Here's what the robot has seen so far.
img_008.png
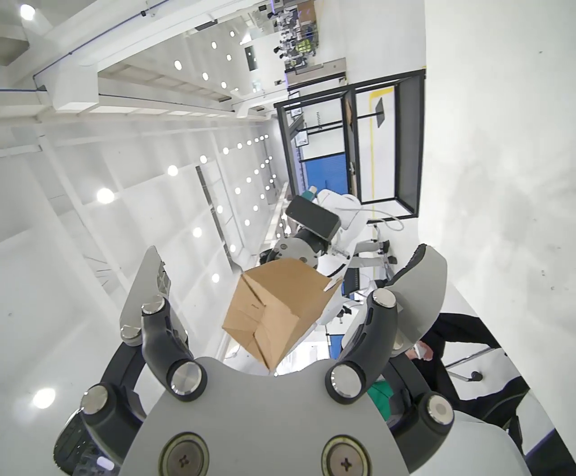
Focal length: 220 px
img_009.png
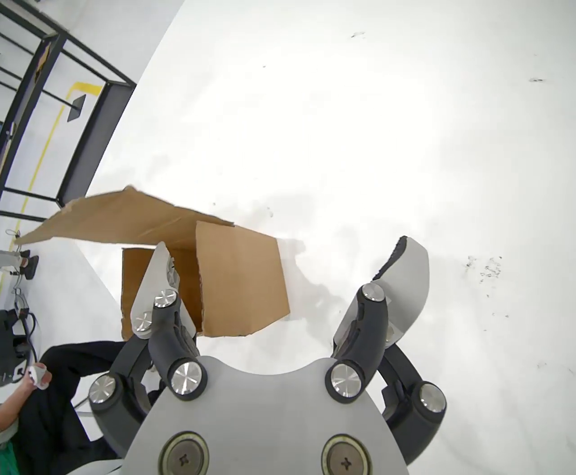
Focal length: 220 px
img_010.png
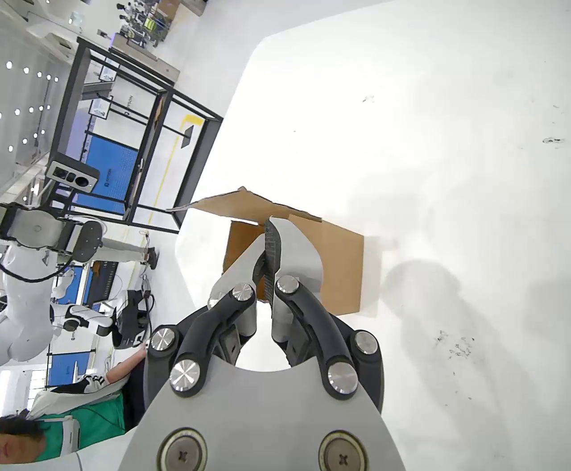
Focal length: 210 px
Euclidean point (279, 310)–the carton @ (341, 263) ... 0.1 m
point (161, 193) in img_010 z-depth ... 3.3 m
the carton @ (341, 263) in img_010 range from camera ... 0.2 m
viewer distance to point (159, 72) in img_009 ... 0.4 m
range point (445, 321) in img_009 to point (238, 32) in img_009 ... 0.4 m
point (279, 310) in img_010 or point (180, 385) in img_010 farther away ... point (279, 310) in img_010
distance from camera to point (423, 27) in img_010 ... 0.2 m
